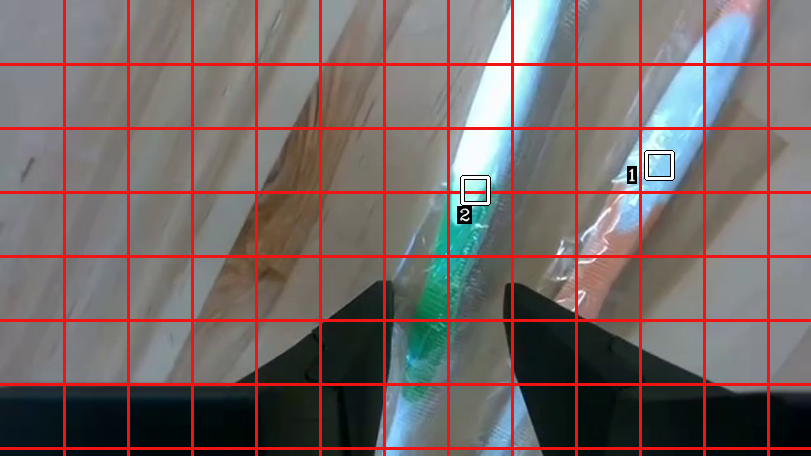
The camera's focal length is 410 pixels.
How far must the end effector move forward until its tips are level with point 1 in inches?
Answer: 0.8 inches.
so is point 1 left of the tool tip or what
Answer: No.
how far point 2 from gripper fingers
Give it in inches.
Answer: 1.2 inches.
